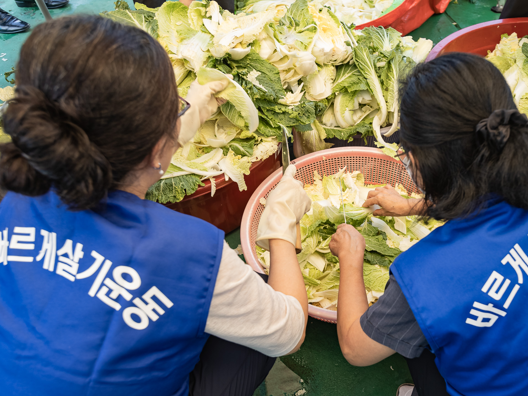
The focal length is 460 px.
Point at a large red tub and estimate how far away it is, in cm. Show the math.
Pixel: (227, 196)
Edge pixels: (181, 212), (281, 165)
Size in the image = sqrt((281 - 181)^2 + (212 - 165)^2) = 110 px
True size: about 31.4 cm
Distance from the camera = focal length * true size / size in the image = 460 * 31.4 / 110 = 131.3 cm
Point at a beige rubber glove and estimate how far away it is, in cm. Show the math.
Pixel: (283, 210)
Edge pixels: (266, 250), (295, 167)
Size in the image = sqrt((295 - 266)^2 + (250 - 167)^2) = 88 px
True size: about 19.0 cm
Distance from the camera = focal length * true size / size in the image = 460 * 19.0 / 88 = 99.3 cm
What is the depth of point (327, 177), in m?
1.282
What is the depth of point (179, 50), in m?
1.202
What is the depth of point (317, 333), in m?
1.225
